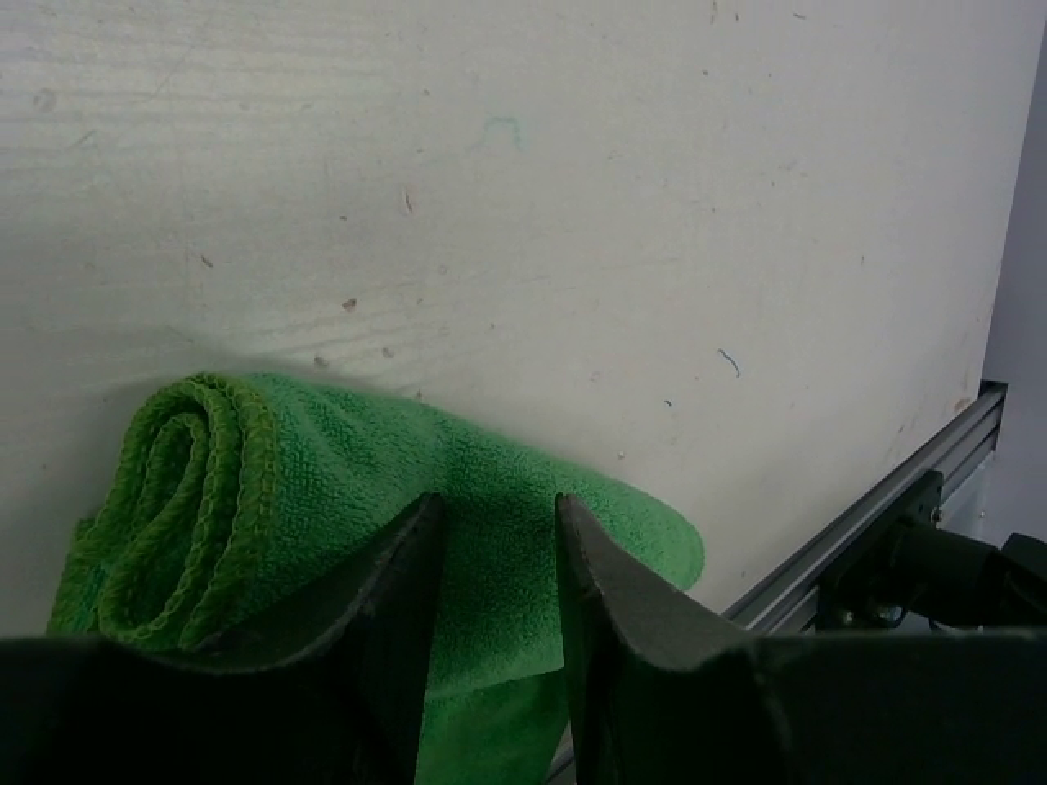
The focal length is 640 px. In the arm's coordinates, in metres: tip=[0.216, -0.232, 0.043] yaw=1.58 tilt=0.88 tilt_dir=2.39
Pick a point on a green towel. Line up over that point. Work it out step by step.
Green towel: at (256, 478)
Spot straight below the gripper: (496, 501)
Error right in the image ≈ -0.053 m
Error up in the image ≈ 0.020 m
Image right, in the arm's axes = (cos(yaw), sin(yaw)) = (cos(1.58), sin(1.58)) = (-0.009, 1.000)
Image up, in the arm's axes = (-sin(yaw), cos(yaw)) = (-1.000, -0.009)
Move = error right * image right + error up * image up = -0.053 * (-0.009, 1.000) + 0.020 * (-1.000, -0.009) = (-0.020, -0.053) m
Goal = tip + move = (0.216, -0.232) + (-0.020, -0.053) = (0.196, -0.285) m
Length of the move = sqrt((-0.020)^2 + (-0.053)^2) = 0.057 m
Lined up already (within 0.02 m)? 0.057 >= 0.02, so no
